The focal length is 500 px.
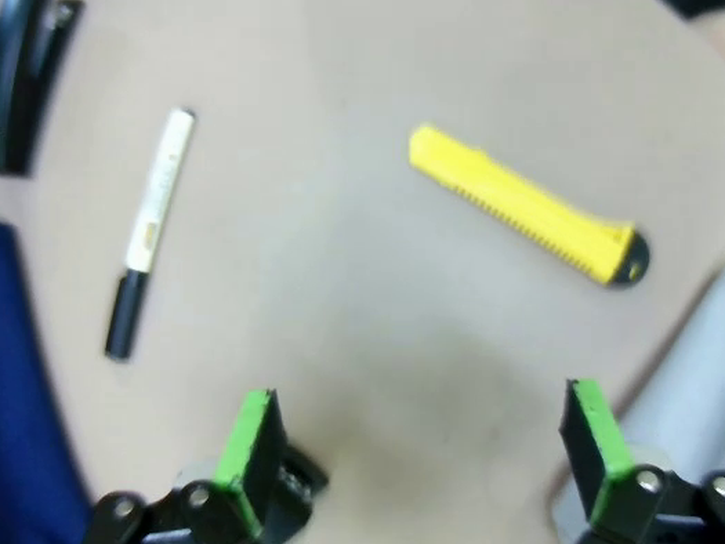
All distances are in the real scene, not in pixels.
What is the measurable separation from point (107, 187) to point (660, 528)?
0.284m

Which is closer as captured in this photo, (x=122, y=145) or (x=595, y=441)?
(x=595, y=441)

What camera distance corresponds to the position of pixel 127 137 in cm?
25.5

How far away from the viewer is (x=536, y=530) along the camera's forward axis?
25.4 cm

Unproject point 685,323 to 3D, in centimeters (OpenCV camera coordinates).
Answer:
(19.8, 3.2, 26.5)

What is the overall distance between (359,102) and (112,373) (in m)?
0.199

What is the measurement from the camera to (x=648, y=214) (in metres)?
0.267

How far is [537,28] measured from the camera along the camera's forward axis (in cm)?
27.0

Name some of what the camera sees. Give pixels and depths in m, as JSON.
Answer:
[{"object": "yellow utility knife", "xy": [525, 203], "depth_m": 0.254}, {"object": "black stapler", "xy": [20, 68], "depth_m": 0.217}, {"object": "marker pen", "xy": [149, 231], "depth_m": 0.251}]

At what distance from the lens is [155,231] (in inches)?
9.92

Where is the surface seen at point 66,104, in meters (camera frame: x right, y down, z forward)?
(-0.178, -0.099, 0.254)

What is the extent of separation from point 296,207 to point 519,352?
0.141 meters

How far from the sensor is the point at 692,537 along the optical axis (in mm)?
78

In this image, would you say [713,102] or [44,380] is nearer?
[44,380]

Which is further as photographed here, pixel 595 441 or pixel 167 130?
pixel 167 130

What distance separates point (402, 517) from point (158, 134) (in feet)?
0.812

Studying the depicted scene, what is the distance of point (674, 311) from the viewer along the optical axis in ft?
0.868

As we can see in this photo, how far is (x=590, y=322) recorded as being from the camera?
0.261 meters
